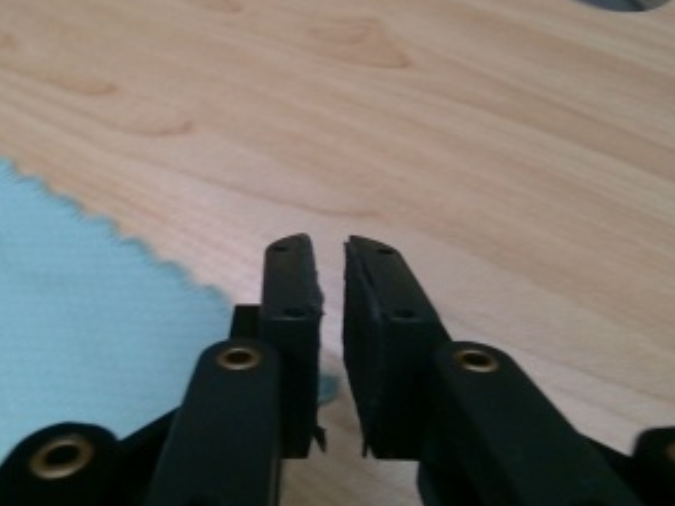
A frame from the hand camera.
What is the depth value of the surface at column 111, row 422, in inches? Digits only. 4.0
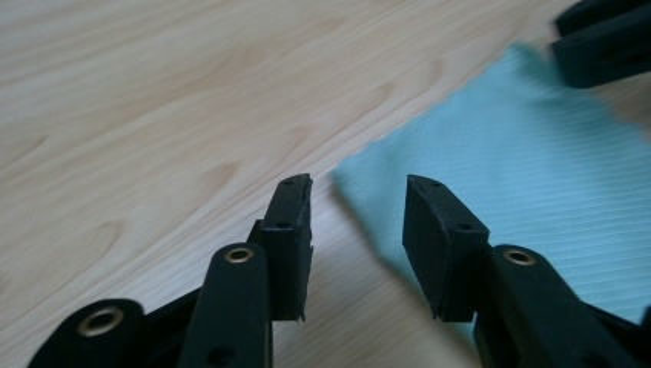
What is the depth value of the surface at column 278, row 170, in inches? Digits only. 5.6
